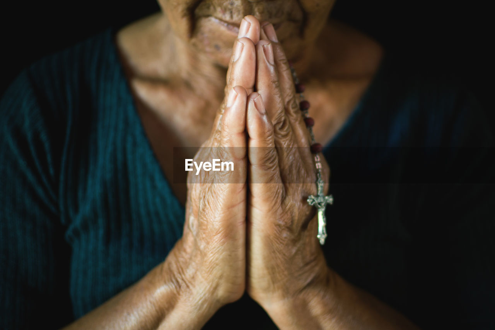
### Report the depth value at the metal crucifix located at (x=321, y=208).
about 0.406 m

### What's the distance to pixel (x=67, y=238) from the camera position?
about 0.482 m

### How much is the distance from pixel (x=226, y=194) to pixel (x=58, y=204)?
about 0.160 m

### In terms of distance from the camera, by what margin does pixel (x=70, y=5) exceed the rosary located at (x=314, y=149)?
about 0.169 m

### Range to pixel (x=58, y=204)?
about 0.477 m

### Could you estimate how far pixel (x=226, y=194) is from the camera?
about 0.380 m

